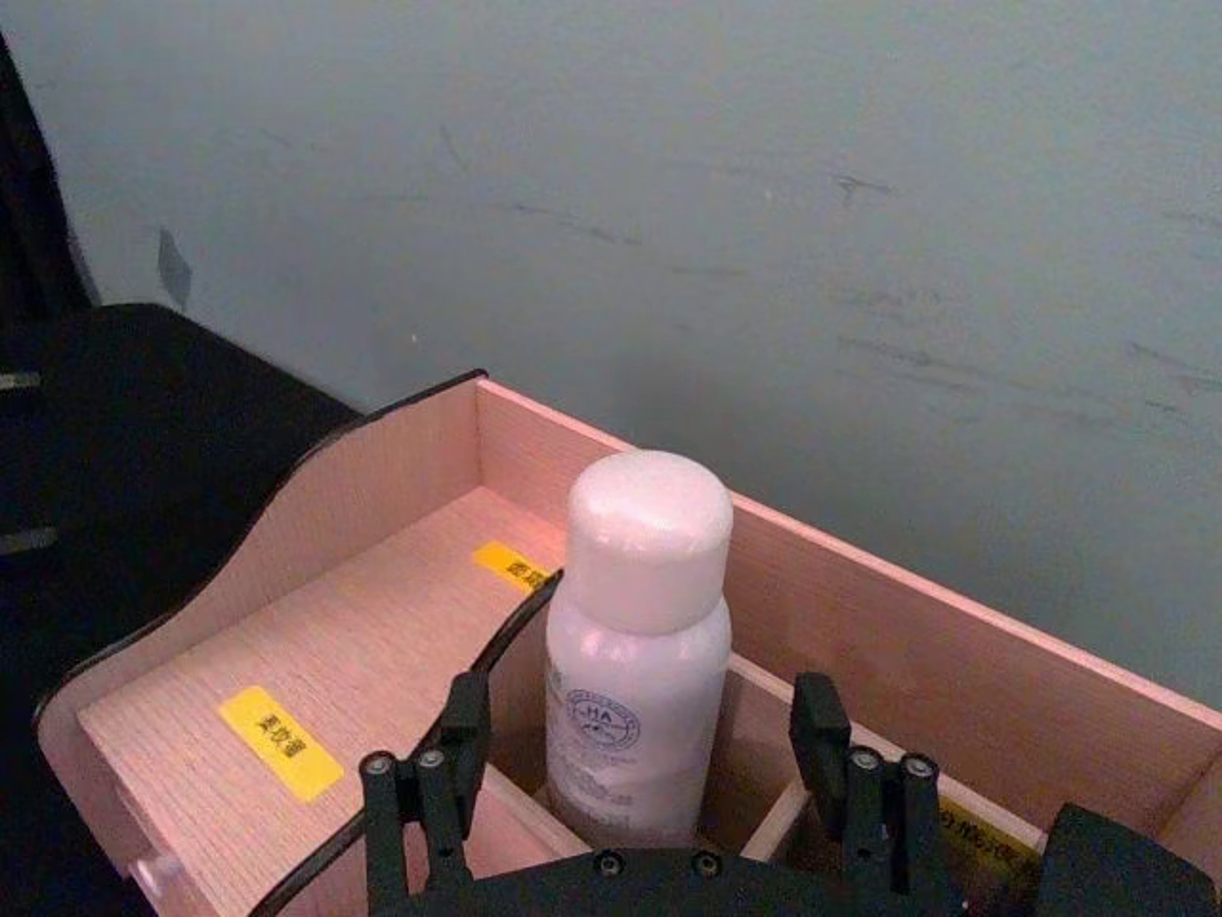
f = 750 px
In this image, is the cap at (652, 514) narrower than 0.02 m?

no

